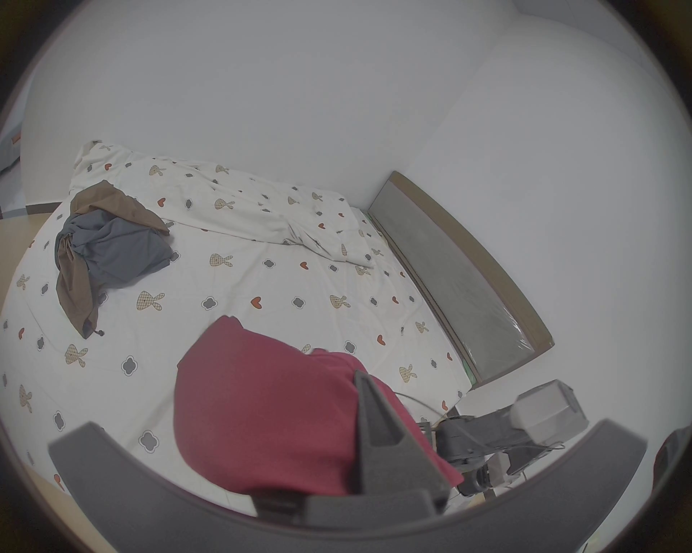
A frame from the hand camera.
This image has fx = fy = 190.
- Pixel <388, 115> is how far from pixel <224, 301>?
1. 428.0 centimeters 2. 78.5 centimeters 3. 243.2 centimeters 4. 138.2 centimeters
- 4.
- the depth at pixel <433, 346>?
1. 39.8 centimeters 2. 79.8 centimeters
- 2.
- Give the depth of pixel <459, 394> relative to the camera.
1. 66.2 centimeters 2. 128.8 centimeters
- 1.
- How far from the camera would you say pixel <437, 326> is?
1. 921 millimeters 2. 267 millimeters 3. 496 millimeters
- 1.
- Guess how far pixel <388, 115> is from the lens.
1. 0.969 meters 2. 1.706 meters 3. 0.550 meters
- 1.
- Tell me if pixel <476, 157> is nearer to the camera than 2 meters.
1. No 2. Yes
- 2.
